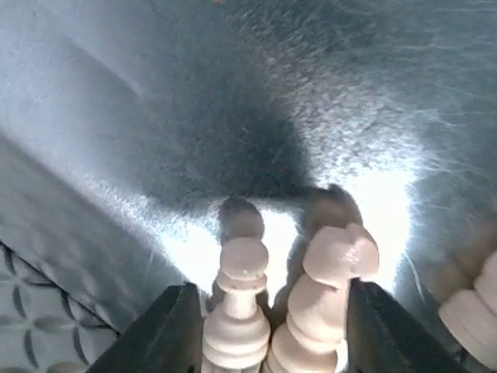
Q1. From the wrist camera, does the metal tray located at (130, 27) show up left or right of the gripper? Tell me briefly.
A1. Left, judging by the image.

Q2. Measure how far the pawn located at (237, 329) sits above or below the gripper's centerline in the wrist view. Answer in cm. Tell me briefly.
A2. That's 1.6 centimeters down, gripper frame.

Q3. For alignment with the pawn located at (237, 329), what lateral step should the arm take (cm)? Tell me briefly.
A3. Approximately 0.8 centimeters left.

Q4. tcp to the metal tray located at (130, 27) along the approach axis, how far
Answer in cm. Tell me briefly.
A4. About 4.1 centimeters, forward only.

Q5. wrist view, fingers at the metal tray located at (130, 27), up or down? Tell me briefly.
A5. It's up.

